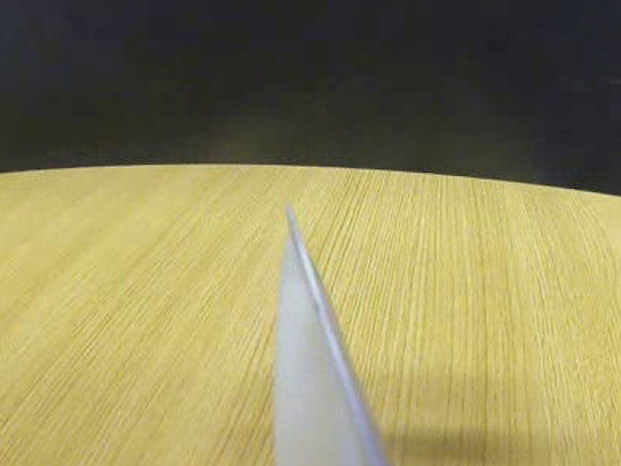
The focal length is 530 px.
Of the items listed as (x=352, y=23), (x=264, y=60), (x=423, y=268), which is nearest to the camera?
(x=423, y=268)

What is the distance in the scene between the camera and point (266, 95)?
18.20 inches

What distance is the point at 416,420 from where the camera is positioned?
237 millimetres

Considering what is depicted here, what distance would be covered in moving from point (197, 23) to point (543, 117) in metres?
0.31

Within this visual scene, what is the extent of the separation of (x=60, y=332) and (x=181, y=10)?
1.054ft

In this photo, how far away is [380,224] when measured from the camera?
0.41m

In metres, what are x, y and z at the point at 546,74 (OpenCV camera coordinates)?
(0.190, -0.158, 0.381)

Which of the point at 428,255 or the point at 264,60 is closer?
the point at 428,255

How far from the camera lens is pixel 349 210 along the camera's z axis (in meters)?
0.43

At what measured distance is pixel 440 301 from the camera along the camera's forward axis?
1.053 feet

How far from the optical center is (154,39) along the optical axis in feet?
1.44

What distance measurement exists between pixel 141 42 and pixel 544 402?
46.6cm

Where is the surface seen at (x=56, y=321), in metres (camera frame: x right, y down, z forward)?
(-0.182, 0.064, 0.333)

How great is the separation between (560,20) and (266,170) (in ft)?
1.05

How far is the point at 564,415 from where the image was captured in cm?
22.9

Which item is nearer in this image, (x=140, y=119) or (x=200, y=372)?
(x=200, y=372)

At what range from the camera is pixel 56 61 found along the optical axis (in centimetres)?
47.1
